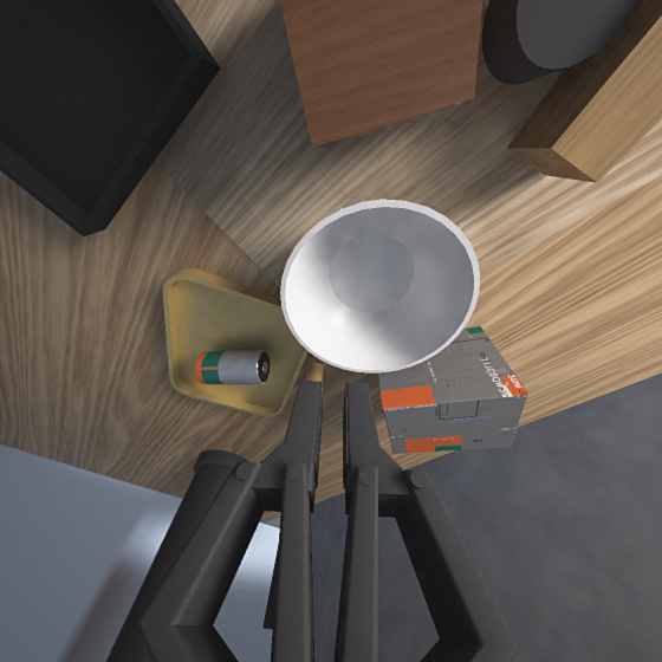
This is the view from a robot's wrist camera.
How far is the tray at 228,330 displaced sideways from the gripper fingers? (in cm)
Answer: 10.3 left
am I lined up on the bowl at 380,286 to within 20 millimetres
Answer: Nope.
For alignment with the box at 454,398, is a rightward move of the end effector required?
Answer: Yep.
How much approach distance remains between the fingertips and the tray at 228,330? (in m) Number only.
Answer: 0.110
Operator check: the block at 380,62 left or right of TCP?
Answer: right
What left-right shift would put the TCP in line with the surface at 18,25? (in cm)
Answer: 16.0 left
